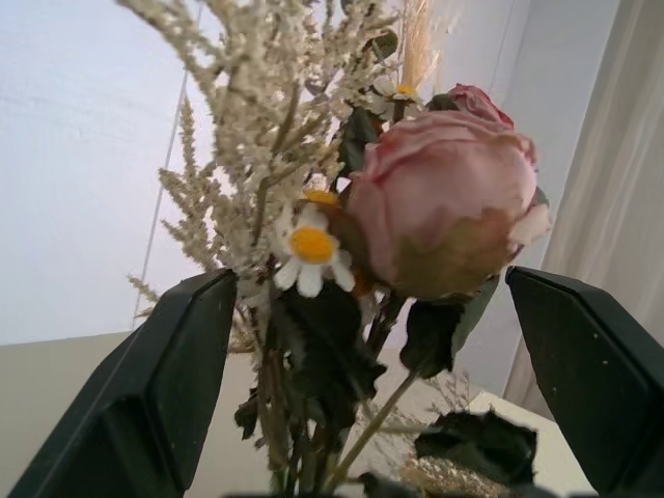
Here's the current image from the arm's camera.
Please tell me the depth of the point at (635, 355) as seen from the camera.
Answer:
Around 2.5in
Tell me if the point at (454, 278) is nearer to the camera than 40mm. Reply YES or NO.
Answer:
NO
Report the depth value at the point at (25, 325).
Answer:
Around 17.3in
